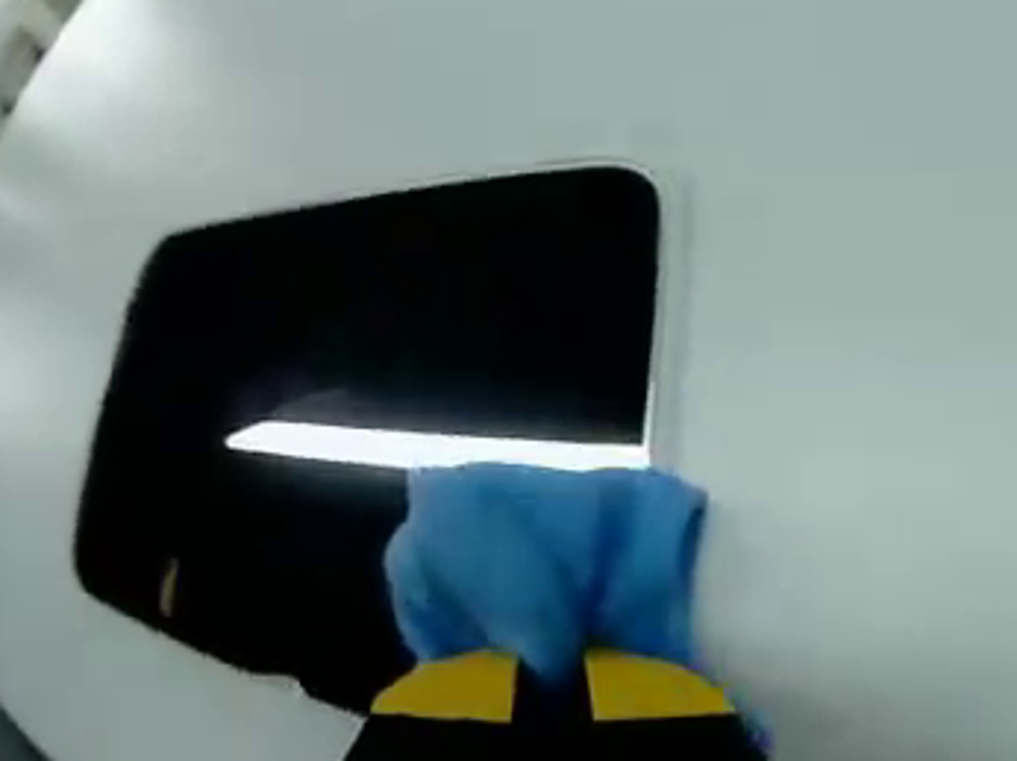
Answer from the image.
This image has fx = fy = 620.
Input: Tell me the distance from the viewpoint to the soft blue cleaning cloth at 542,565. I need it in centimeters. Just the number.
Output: 10.6
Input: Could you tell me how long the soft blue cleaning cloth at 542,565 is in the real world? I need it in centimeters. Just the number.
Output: 6.1
